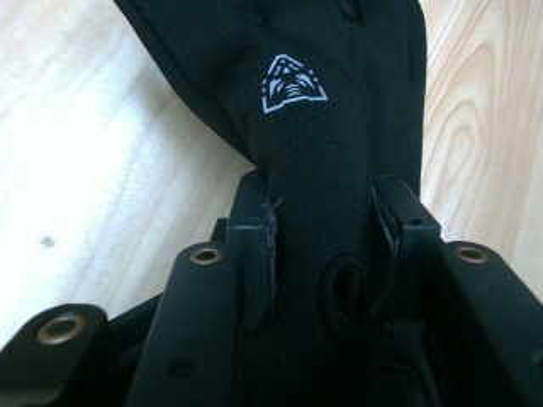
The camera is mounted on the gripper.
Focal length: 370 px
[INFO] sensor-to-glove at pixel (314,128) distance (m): 0.09
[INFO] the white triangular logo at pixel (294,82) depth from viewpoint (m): 0.09
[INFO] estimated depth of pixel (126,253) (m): 0.12
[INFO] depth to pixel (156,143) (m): 0.13
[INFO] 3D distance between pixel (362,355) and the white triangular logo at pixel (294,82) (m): 0.07
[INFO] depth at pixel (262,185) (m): 0.10
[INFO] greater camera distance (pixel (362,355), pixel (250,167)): pixel (250,167)
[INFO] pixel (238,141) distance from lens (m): 0.13
